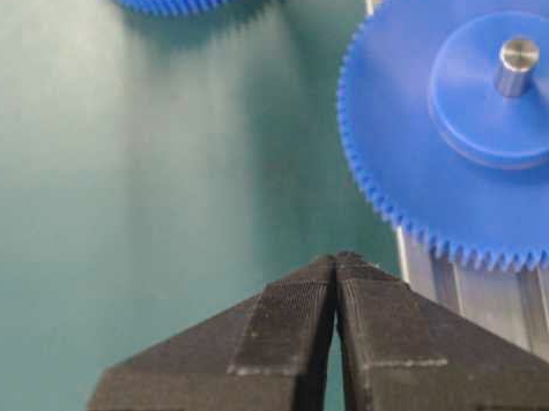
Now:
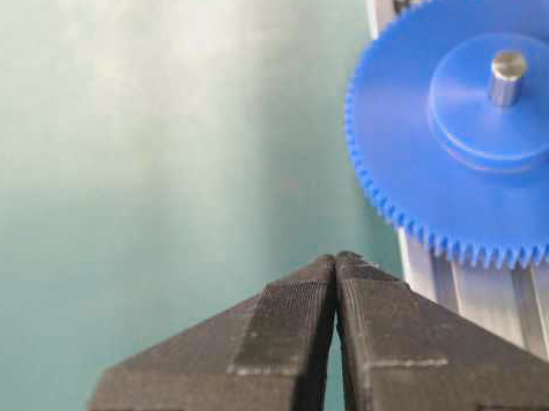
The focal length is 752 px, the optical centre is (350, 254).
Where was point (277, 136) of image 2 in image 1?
[265, 116]
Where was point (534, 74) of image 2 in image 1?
[546, 62]
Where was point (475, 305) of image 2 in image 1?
[478, 307]
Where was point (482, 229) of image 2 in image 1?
[487, 232]
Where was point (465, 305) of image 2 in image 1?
[466, 306]
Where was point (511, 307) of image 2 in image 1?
[516, 311]
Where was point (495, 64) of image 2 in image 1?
[504, 52]
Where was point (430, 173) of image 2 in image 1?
[431, 169]
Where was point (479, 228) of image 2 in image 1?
[483, 230]
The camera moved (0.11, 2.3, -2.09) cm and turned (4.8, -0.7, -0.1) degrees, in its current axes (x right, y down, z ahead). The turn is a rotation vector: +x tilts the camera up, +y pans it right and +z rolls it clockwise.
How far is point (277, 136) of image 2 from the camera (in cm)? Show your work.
Match in image 1: (265, 116)
Lens distortion: small
Without the rotation = (265, 116) rotated by (-4.8, 0.7, 0.1) degrees = (275, 180)
Disparity in y = 180 − 136 = 44 px
Pixels from centre = 180 − 254 = -74 px
Depth = (focal length × move down − pixels from centre × move ahead) ÷ disparity = (752 × 2.3 − (-74) × (-2.09)) ÷ 44 = (1729.6 − 154.66) ÷ 44 = 1574.94 ÷ 44 = 35.8 cm
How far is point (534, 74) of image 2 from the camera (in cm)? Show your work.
Match in image 1: (546, 62)
Lens distortion: small
Without the rotation = (546, 62) rotated by (-4.8, 0.7, 0.1) degrees = (553, 128)
Disparity in y = 128 − 74 = 54 px
Pixels from centre = 128 − 254 = -126 px
Depth = (focal length × move down − pixels from centre × move ahead) ÷ disparity = (752 × 2.3 − (-126) × (-2.09)) ÷ 54 = (1729.6 − 263.34) ÷ 54 = 1466.26 ÷ 54 = 27.2 cm
